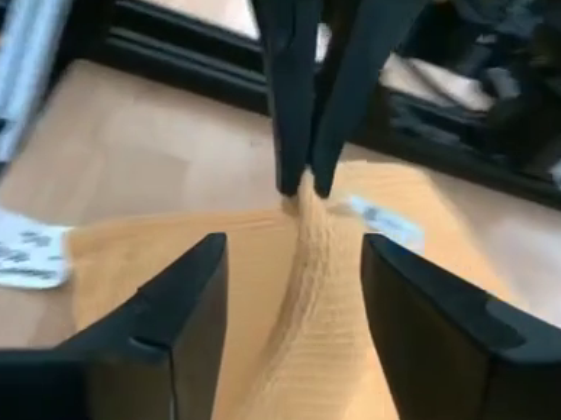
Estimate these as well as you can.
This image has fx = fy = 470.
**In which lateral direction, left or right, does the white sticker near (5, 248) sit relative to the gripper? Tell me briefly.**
Left, as far as I can tell.

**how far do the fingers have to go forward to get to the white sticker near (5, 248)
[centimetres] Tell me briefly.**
Approx. 9.0 centimeters.

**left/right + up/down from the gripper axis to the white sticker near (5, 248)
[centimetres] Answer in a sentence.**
Shift 12.3 centimeters left and 5.2 centimeters down.

